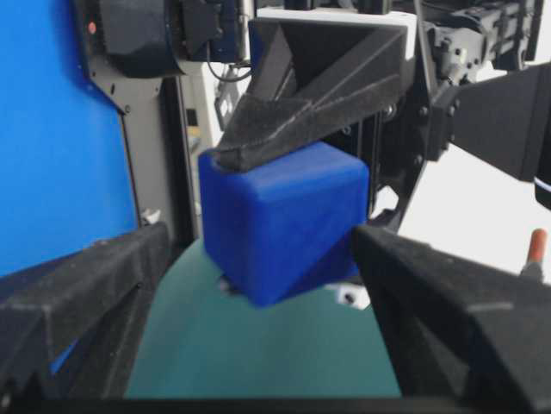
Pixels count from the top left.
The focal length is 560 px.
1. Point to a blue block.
283,221
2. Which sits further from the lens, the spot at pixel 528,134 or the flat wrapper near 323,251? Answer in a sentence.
I don't see any flat wrapper in this image.
